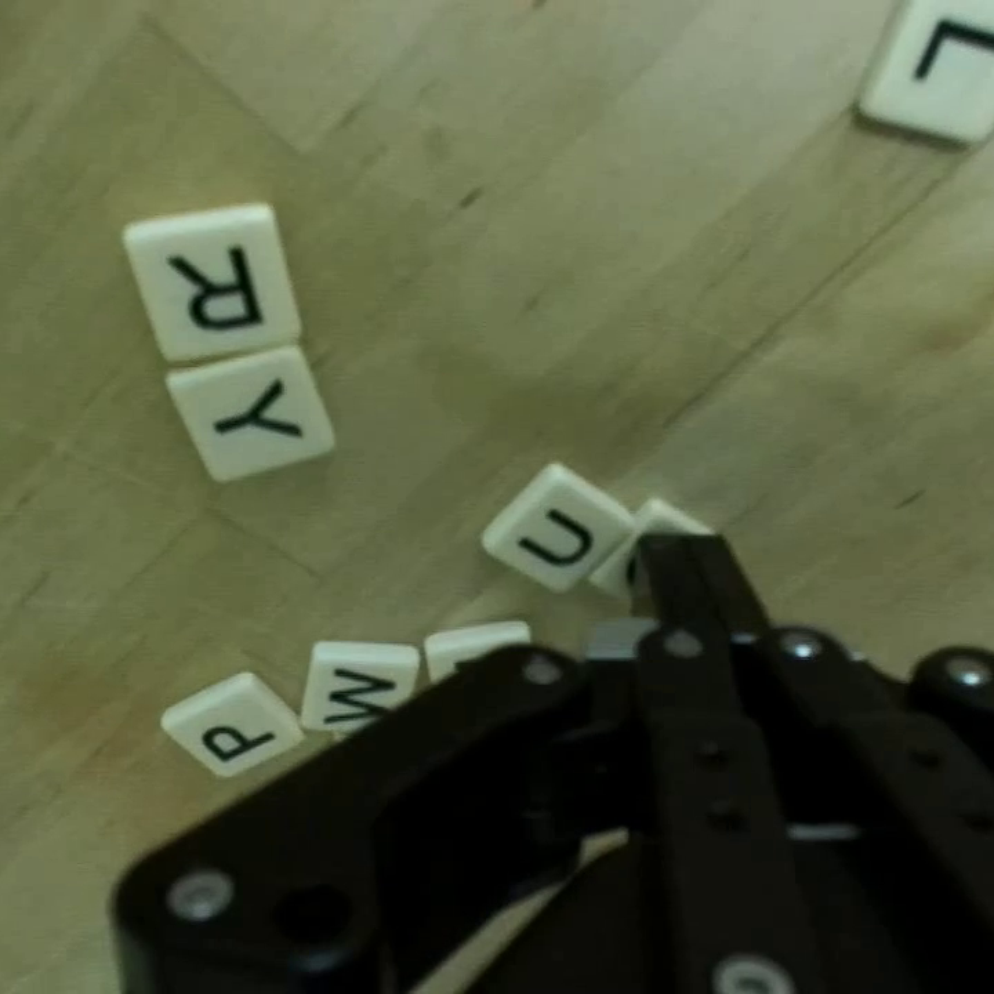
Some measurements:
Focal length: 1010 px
Query: In this image, is the tile at 206,257 narrower than 0.3 in? Return a boolean.
Result: False
